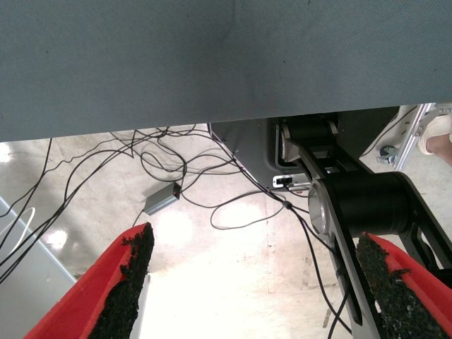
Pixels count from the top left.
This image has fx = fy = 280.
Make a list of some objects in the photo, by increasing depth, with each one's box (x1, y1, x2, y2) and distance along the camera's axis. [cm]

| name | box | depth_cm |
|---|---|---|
| gray fabric panel | [0, 0, 452, 141] | 18.4 |
| metal stand | [377, 103, 452, 171] | 114.0 |

